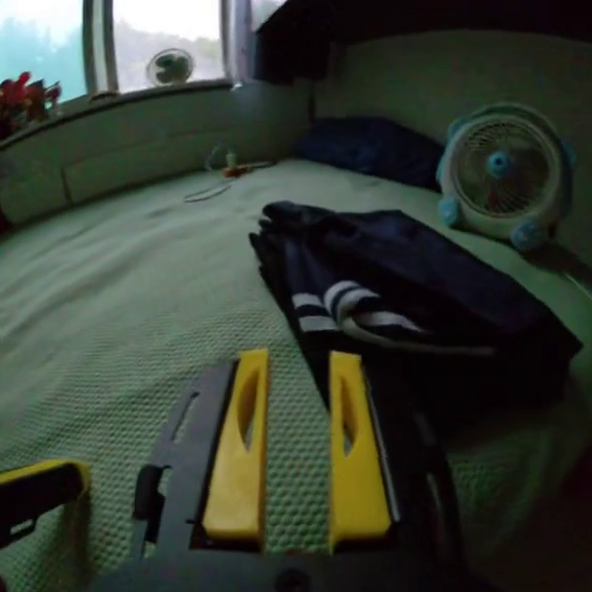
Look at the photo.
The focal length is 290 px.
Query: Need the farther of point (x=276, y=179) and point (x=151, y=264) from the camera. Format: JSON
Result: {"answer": "point (x=276, y=179)"}
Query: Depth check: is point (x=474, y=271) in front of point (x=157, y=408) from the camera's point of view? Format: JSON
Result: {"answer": false}
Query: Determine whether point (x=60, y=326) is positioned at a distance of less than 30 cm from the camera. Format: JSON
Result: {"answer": false}
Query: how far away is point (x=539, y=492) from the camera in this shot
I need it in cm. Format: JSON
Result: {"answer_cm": 18.2}
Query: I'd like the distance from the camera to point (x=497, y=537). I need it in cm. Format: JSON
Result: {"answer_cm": 15.7}
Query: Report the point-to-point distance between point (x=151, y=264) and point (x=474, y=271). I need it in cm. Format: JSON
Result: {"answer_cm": 50.8}
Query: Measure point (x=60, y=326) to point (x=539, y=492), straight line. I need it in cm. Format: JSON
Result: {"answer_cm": 65.0}
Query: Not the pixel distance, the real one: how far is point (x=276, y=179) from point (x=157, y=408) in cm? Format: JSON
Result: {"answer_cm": 98.9}
